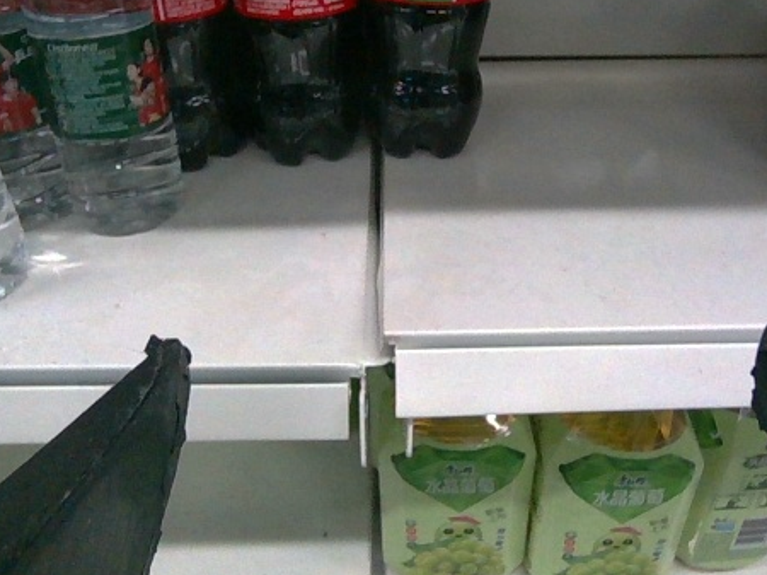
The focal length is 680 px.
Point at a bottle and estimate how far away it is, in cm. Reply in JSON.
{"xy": [87, 5], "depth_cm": 32.3}
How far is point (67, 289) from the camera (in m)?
0.35
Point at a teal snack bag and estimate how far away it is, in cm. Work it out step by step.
Location: (617, 475)
Edge pixels: (534, 503), (689, 503)
Size in the image = 689 - 534 = 155 px
Physical size ≈ 9.1 cm
Distance from the camera = focal length · physical size / size in the image = 680 · 9.1 / 155 = 39.9 cm
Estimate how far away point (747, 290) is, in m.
0.33
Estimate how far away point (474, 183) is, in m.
0.42
